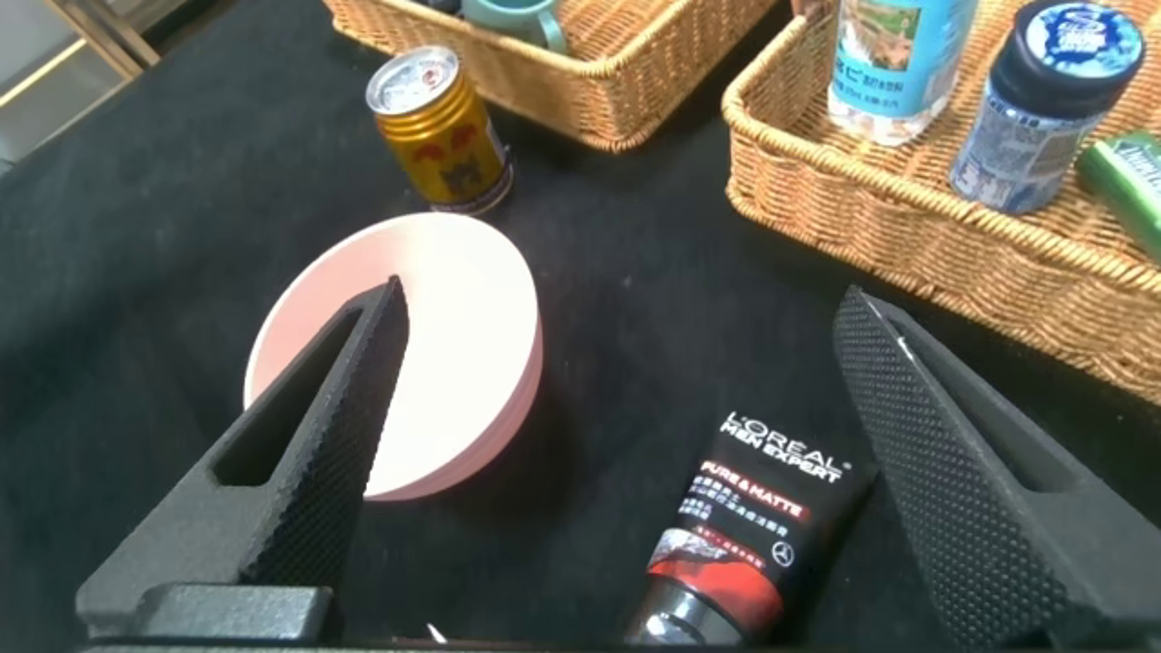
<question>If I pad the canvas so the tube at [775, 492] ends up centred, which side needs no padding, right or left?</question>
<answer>Left.</answer>
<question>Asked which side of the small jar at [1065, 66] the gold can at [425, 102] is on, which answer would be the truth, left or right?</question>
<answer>Left.</answer>
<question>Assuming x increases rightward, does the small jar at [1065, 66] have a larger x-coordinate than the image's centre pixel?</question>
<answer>Yes.</answer>
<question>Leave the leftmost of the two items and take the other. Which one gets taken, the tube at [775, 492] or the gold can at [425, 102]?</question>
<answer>The tube.</answer>
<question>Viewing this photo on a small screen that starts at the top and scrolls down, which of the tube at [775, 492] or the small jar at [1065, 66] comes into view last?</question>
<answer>The tube.</answer>
